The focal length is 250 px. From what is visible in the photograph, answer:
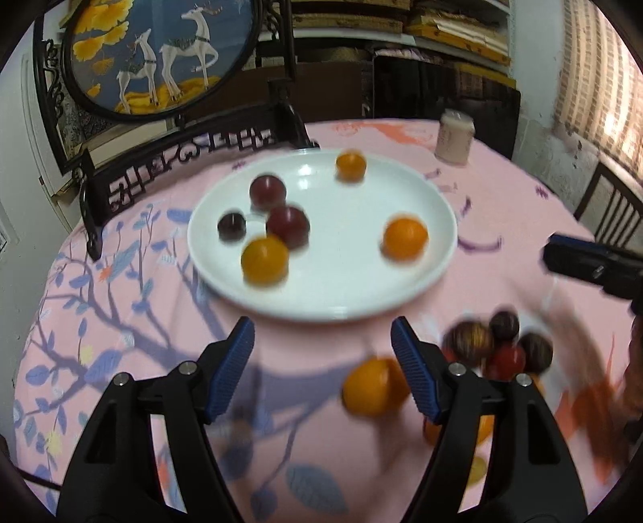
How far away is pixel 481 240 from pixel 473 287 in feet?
0.240

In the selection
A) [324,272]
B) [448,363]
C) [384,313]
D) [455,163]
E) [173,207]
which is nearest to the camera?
[448,363]

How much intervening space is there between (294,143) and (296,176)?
0.127 metres

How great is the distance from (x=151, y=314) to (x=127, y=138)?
110.4 cm

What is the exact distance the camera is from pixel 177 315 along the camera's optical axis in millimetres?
177

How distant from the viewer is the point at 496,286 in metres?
0.191

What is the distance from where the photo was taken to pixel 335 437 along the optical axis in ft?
0.386

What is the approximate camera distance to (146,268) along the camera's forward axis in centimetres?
21.5

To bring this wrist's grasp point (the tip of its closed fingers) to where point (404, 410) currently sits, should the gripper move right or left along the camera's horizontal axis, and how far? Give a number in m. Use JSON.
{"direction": "right", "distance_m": 0.052}

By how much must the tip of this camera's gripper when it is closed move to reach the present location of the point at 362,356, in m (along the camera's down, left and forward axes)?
(0.034, -0.028, 0.025)

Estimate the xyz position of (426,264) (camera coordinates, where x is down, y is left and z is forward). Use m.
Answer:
(0.008, -0.086, 0.189)

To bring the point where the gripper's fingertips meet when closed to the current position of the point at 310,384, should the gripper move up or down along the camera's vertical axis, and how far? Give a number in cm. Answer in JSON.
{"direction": "down", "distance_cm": 4.8}

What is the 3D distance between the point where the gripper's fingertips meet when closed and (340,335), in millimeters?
45

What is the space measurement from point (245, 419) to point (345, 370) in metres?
0.073

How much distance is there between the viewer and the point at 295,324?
0.175m

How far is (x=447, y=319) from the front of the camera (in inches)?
6.77

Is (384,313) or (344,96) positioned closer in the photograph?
(384,313)

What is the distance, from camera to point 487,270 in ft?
0.671

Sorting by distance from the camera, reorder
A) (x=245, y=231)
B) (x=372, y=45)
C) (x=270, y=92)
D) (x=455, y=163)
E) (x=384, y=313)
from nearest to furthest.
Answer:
(x=384, y=313), (x=245, y=231), (x=270, y=92), (x=455, y=163), (x=372, y=45)

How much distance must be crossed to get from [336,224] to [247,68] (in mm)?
1015

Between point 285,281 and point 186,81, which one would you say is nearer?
point 285,281

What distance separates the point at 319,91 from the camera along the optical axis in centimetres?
90.8

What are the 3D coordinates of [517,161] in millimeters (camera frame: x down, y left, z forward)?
(-588, -1240, 1114)

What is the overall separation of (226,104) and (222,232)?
37.75 inches

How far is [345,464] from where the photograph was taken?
0.343 ft

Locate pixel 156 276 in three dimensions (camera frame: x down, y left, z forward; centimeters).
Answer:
(2.1, 16.4, 20.6)

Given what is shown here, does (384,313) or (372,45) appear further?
(372,45)
